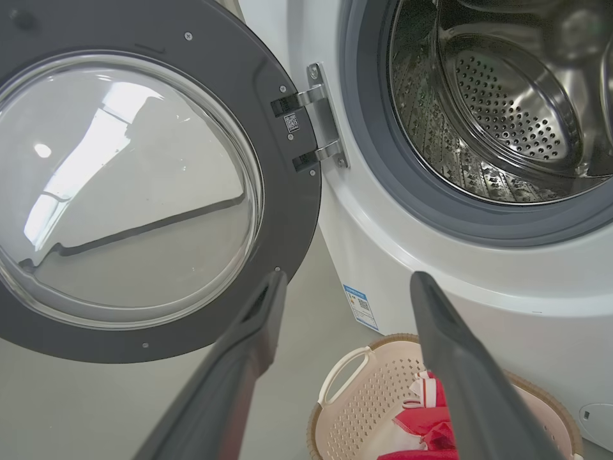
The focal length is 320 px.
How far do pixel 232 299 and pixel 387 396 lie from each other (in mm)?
268

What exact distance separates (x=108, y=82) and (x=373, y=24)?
26.0 centimetres

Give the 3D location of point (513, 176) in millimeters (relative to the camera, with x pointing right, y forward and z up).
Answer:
(377, 529, 98)

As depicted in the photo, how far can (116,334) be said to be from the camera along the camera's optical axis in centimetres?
38.0

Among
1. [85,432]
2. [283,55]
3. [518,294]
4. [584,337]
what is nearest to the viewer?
[584,337]

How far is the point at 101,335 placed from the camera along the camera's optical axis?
0.37m

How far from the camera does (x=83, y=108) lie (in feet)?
0.98

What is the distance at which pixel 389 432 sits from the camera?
16.80 inches

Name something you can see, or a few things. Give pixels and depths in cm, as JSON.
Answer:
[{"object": "basket", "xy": [365, 396], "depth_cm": 43.3}, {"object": "clothes", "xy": [425, 419], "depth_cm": 34.6}]

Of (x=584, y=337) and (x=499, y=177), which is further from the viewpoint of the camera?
(x=499, y=177)

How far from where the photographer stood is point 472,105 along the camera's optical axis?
516 mm

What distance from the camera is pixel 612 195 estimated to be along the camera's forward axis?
0.675 ft

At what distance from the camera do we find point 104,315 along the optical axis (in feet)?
1.18

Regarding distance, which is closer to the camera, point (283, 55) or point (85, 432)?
point (283, 55)

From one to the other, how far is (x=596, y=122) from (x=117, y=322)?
28.00 inches

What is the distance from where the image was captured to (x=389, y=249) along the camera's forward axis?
42.3 centimetres

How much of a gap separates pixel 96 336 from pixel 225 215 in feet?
0.65

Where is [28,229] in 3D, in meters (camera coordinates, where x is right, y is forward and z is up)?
(-0.256, 0.305, 0.001)
